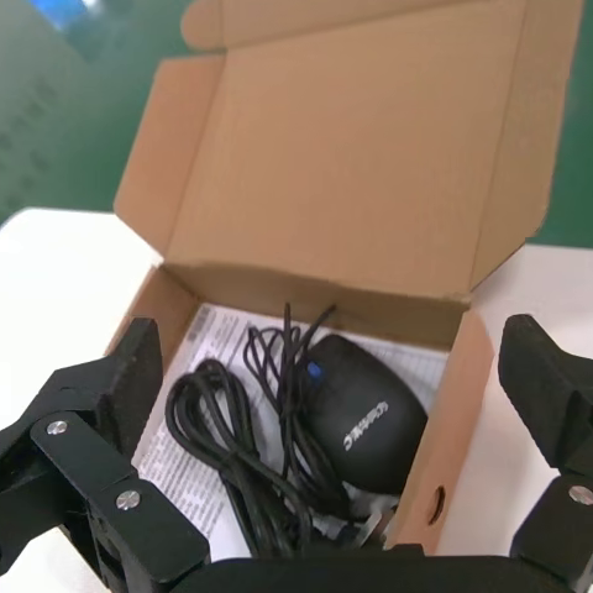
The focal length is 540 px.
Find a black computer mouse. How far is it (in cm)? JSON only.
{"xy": [365, 413], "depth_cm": 25.3}
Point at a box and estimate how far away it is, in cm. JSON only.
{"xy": [335, 182], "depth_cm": 30.8}
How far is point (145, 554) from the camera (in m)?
0.071
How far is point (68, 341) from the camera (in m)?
0.462
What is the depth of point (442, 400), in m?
0.221
